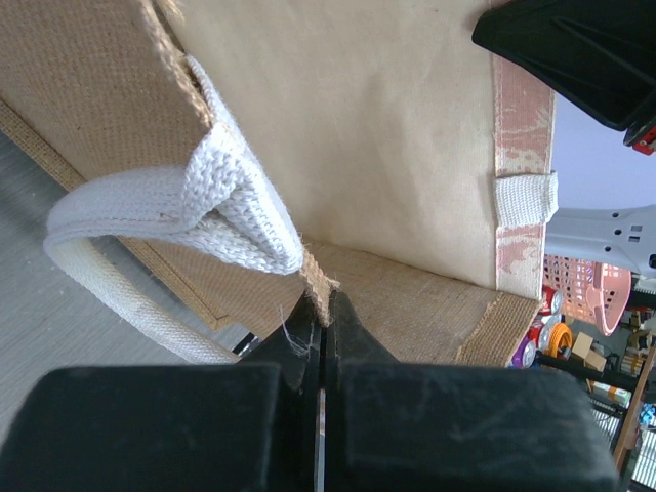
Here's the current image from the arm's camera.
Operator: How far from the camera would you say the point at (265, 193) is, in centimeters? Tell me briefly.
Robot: From the viewpoint of this photo, the point at (265, 193) is 8.5 centimeters away.
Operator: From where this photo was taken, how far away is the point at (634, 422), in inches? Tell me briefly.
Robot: Measured from the camera, the point at (634, 422) is 100.5 inches away.
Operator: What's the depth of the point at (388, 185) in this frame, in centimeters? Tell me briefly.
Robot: The camera is separated from the point at (388, 185) by 27.8 centimeters.
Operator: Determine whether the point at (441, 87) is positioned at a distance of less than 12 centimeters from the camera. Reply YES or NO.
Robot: NO
